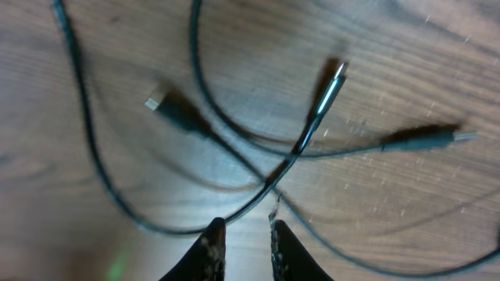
- range to the black plug located at (167, 101): 0.14 m
- the black plug located at (167, 101) lateral side: left
